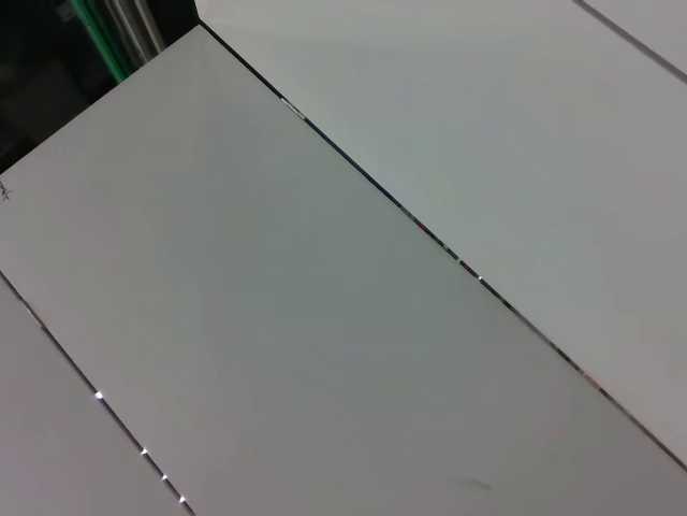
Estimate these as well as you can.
Q1. what is distance of the surface at (172,473) to the camera
A1. 66.7 centimeters

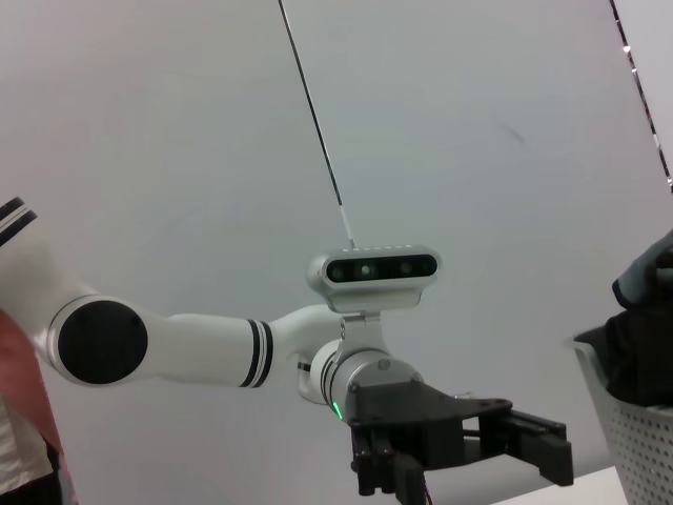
Q2. what is distance of the surface at (27,188) to the camera
A2. 76.6 centimeters

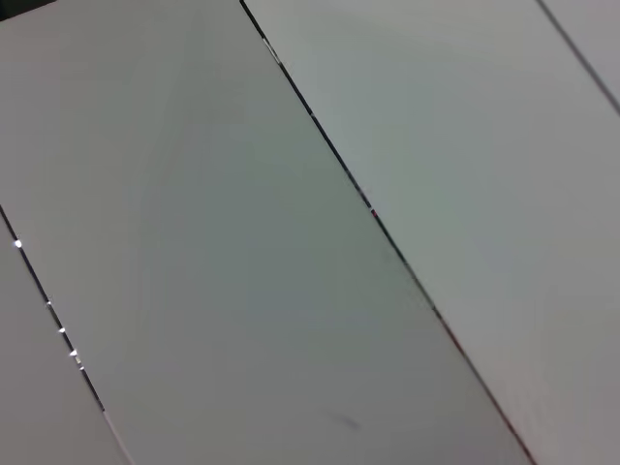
Q3. what is distance of the surface at (5,264) to the camera
A3. 66.2 centimeters

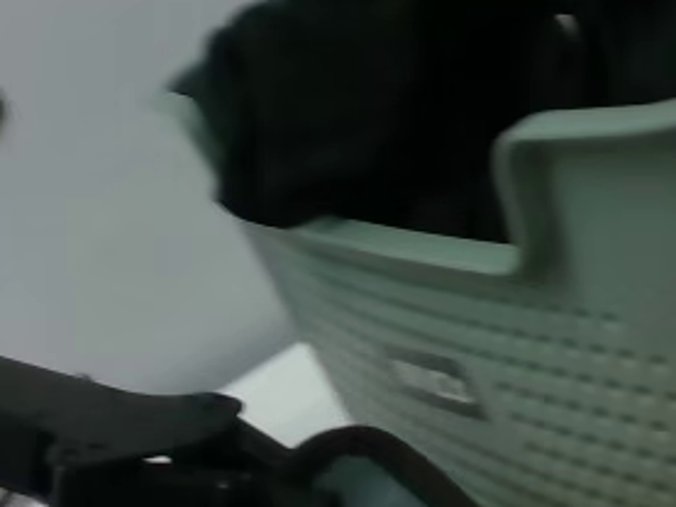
Q4. what is distance of the surface at (384,8) to the camera
A4. 44.7 centimeters

